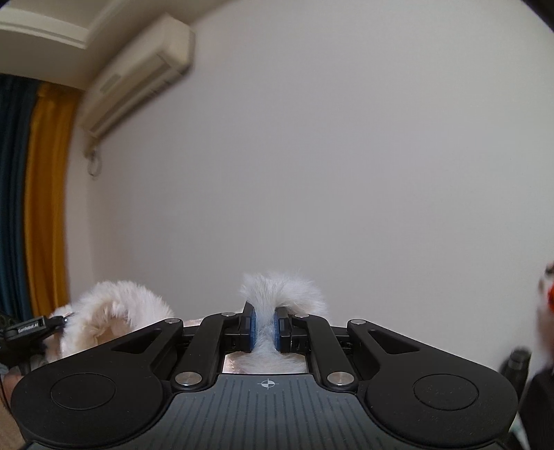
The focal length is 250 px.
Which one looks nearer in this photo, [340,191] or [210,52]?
[340,191]

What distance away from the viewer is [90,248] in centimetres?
133.1

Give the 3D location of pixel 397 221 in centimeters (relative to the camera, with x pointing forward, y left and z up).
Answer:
(56.2, -31.6, 4.7)

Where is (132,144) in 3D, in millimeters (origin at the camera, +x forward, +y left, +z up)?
(1079, 645, 466)

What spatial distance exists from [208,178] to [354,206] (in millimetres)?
487

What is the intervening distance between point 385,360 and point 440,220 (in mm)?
592

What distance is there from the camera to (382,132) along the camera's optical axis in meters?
0.564

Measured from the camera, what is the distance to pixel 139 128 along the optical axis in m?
1.053

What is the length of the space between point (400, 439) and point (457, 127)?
0.691 meters

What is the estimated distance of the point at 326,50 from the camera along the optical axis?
0.615m

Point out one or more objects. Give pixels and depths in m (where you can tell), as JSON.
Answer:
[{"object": "fur", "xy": [114, 312]}, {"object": "wall air conditioner", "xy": [139, 73], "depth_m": 0.869}]

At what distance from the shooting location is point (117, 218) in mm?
1147

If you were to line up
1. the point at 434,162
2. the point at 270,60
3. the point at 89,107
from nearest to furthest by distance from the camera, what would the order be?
the point at 434,162, the point at 270,60, the point at 89,107

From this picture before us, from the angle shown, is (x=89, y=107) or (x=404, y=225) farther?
(x=89, y=107)

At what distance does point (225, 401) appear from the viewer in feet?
0.170

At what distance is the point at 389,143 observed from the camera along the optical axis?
1.828ft

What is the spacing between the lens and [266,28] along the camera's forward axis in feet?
2.332

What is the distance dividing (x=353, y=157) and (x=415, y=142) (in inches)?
6.62
